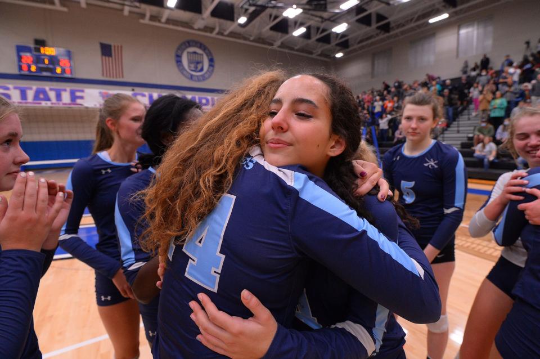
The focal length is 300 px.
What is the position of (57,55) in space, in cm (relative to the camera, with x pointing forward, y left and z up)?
(1271, 913, 530)

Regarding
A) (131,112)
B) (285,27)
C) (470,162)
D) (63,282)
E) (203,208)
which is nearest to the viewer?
(203,208)

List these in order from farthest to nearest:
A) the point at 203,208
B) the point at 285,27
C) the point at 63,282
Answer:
1. the point at 285,27
2. the point at 63,282
3. the point at 203,208

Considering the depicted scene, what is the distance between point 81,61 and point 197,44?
5.80 meters

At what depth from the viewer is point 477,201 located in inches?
260

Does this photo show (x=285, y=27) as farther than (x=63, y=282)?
Yes

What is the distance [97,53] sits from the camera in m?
13.8

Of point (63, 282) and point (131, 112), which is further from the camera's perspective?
point (63, 282)

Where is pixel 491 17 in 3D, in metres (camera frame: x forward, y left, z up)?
(14.05, -10.49, 7.67)

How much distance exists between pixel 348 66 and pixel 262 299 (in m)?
22.6

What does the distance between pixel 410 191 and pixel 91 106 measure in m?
12.0

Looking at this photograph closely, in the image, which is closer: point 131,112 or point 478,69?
point 131,112

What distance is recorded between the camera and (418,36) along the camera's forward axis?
55.0ft

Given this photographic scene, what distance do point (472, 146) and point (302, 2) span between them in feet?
29.7

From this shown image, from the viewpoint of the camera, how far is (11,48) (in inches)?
481

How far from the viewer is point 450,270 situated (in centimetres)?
227

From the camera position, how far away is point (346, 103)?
3.43ft

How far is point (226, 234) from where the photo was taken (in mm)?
792

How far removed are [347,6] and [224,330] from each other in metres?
13.1

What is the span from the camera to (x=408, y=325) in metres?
2.77

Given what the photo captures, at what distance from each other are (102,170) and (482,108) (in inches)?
506

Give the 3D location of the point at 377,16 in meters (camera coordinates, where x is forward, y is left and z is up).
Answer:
(15.88, -5.77, 8.73)

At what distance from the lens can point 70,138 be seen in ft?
41.9
